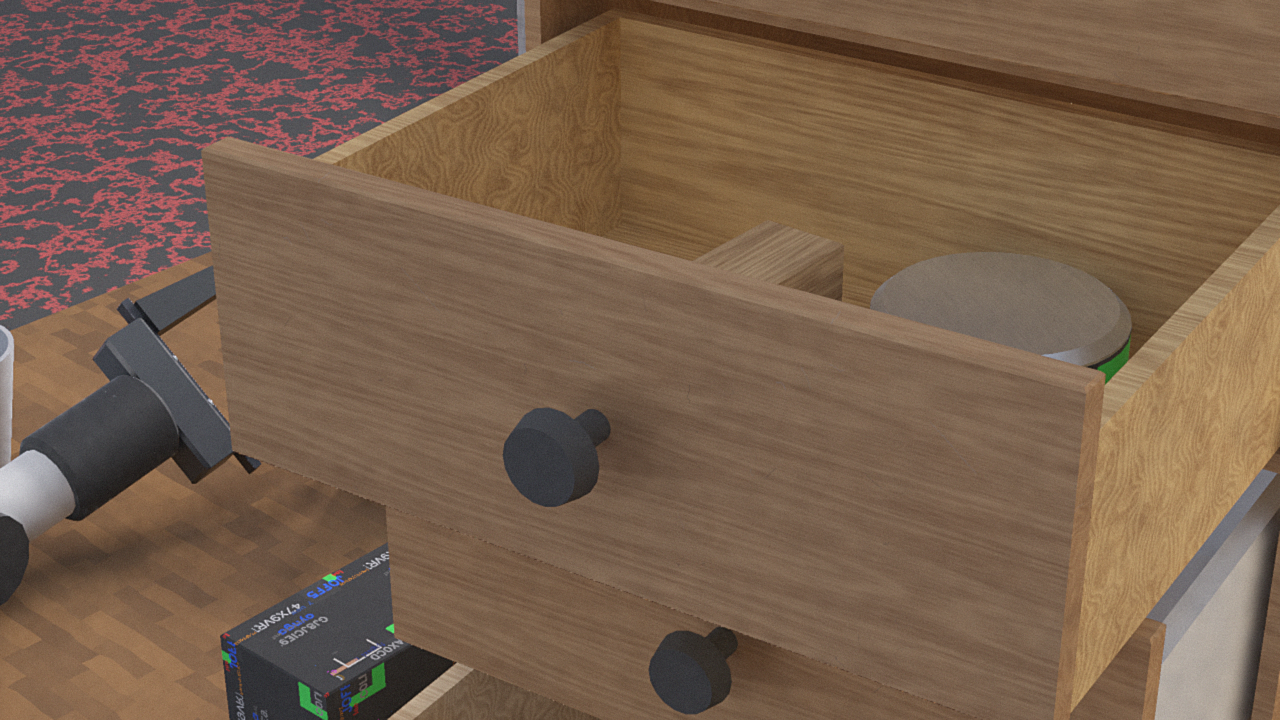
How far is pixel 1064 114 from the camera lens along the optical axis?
0.75 meters

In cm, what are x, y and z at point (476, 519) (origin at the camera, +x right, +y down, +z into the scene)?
(-4.9, 4.8, 66.9)

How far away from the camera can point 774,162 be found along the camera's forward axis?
82.1 cm

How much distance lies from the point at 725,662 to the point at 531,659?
10.4cm

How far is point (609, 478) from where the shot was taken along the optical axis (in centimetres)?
63.2

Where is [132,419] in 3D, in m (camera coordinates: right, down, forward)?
(-0.296, 0.035, 1.300)

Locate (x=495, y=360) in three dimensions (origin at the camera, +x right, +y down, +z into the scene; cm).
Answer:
(-4.1, 0.0, 63.8)

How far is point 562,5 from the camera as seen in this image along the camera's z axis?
2.699ft

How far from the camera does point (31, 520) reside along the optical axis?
126.1 cm

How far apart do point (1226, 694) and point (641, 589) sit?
0.744ft

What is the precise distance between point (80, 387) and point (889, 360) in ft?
3.42

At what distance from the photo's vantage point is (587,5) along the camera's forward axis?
0.84m

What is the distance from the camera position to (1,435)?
138.1cm

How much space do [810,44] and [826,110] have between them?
0.680ft

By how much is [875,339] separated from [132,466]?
82.3cm

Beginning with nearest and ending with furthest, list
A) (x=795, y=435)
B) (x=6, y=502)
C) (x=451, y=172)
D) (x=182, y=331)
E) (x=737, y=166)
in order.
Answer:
(x=795, y=435), (x=451, y=172), (x=737, y=166), (x=6, y=502), (x=182, y=331)

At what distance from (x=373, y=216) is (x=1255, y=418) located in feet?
0.91

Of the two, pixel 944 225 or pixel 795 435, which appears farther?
pixel 944 225

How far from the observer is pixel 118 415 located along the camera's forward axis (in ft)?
4.26

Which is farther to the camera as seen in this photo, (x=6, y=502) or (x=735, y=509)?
(x=6, y=502)

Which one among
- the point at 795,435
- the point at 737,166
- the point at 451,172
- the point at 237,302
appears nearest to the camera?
the point at 795,435

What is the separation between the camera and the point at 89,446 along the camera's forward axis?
1281 mm

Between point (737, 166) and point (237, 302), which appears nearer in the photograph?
point (237, 302)
